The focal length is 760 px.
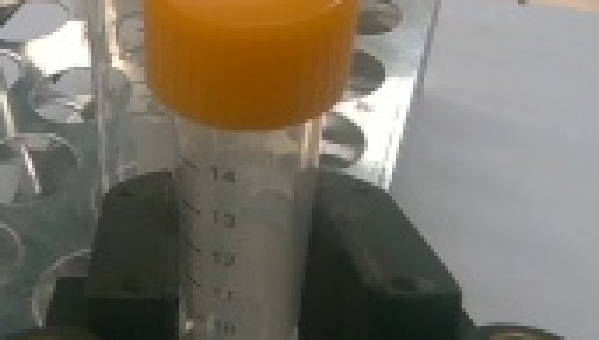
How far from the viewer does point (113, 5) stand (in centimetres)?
8.4

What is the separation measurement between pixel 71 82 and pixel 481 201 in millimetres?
142

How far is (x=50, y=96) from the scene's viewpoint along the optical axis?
148 millimetres

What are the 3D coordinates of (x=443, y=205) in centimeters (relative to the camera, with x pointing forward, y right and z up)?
(24.4, 4.3, -1.1)

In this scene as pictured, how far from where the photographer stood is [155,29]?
6.6 cm

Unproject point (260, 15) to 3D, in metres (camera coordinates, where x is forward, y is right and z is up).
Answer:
(0.062, -0.003, 0.012)

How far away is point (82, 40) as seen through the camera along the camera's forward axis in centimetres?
16.4

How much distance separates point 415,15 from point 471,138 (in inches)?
3.85

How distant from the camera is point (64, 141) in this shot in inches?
5.44

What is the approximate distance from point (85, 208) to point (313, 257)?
51 mm

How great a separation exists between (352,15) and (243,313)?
0.038m

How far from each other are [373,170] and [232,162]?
0.222ft

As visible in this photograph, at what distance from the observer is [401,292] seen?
0.250ft

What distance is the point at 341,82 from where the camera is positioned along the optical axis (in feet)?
0.235

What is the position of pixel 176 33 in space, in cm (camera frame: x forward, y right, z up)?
(6.4, -1.0, 1.1)

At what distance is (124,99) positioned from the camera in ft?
0.295

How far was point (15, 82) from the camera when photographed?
15.1cm

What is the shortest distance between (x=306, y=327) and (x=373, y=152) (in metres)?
0.055
